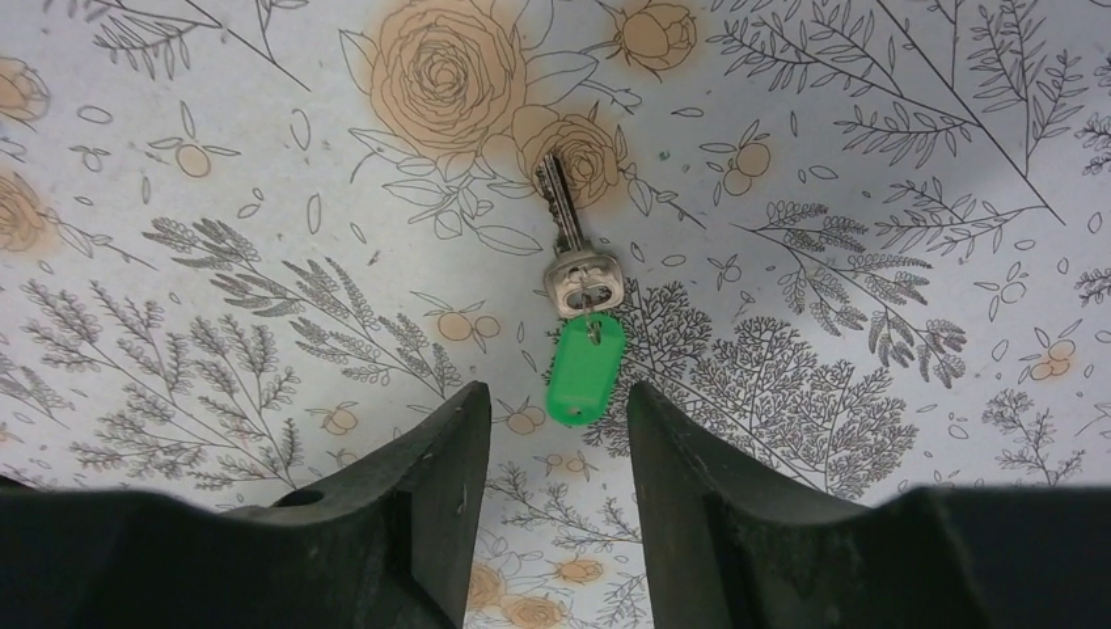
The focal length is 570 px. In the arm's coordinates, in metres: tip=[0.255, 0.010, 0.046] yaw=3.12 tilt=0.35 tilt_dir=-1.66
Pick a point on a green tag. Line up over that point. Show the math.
Green tag: at (588, 361)
Spot straight below the gripper: (556, 313)
Gap right in the image ≈ 0.010 m
Gap up in the image ≈ -0.018 m
Image right, in the arm's axes = (cos(yaw), sin(yaw)) = (cos(3.12), sin(3.12)) = (-1.000, 0.022)
Image up, in the arm's axes = (-sin(yaw), cos(yaw)) = (-0.022, -1.000)
Move = gap right × image right + gap up × image up = 0.010 × (-1.000, 0.022) + (-0.018) × (-0.022, -1.000) = (-0.010, 0.018) m
Target = tip + move = (0.255, 0.010) + (-0.010, 0.018) = (0.245, 0.028) m
Distance to move = √((-0.010)² + 0.018²) = 0.021 m
Lined up before the move (within 0.02 m)? 0.021 ≥ 0.02, so no
